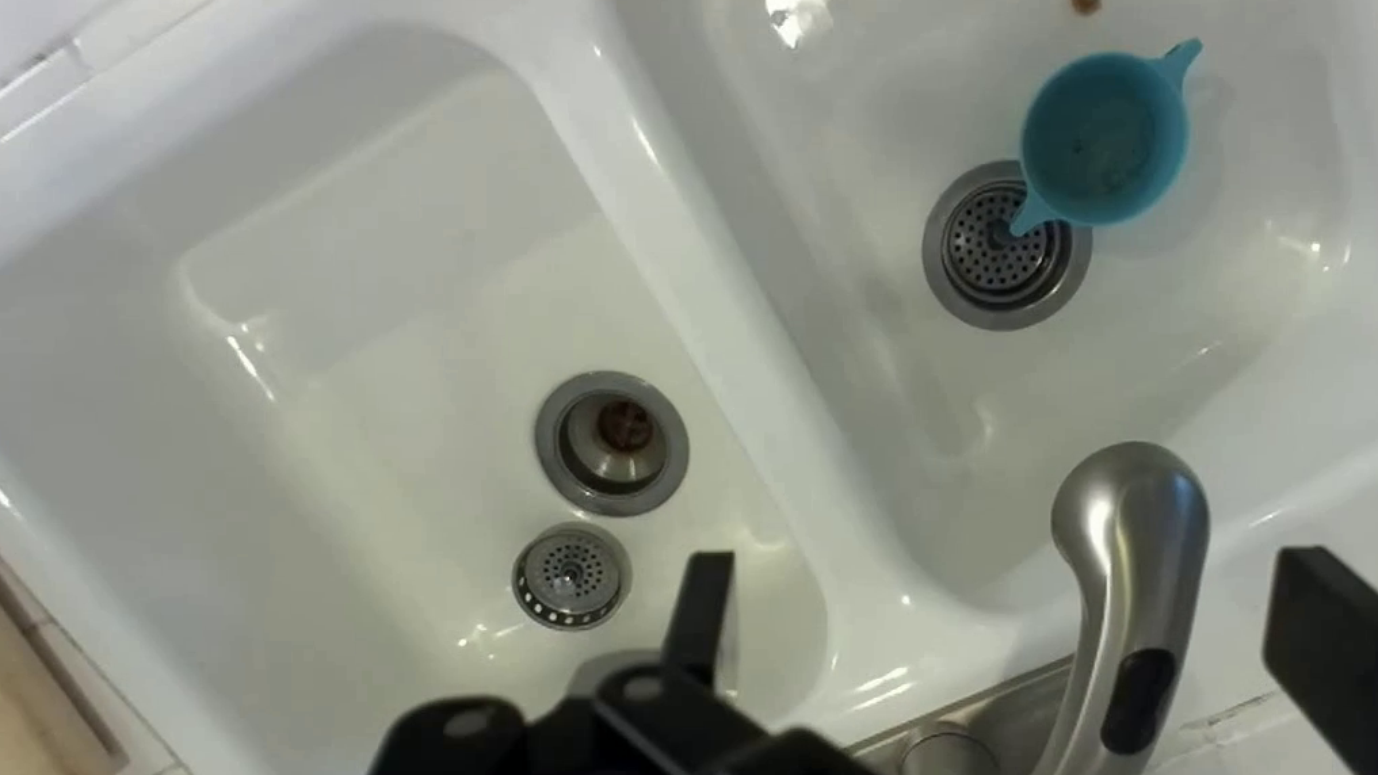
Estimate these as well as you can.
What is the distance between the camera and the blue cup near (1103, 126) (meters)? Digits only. 0.613
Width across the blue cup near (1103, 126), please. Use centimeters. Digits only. 9.6
